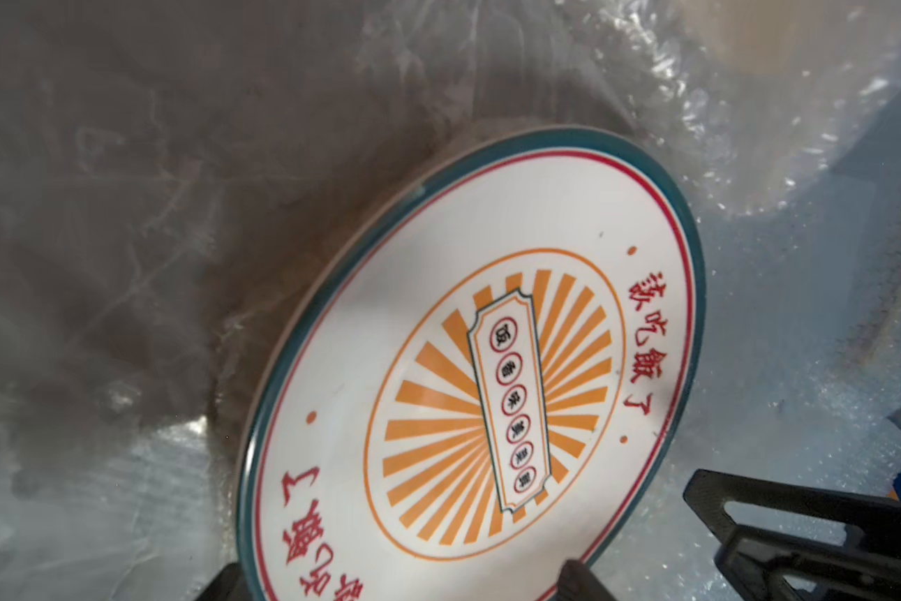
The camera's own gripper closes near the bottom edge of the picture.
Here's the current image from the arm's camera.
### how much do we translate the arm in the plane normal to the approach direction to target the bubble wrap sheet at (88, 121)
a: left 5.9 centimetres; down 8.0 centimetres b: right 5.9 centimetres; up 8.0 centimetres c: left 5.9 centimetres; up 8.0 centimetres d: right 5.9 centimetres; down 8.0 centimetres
c: left 5.9 centimetres; up 8.0 centimetres

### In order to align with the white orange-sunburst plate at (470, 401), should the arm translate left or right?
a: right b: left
a: right

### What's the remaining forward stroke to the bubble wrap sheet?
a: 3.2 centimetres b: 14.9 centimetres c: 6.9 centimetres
a: 3.2 centimetres

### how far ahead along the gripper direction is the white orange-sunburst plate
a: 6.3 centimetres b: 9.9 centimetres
a: 6.3 centimetres

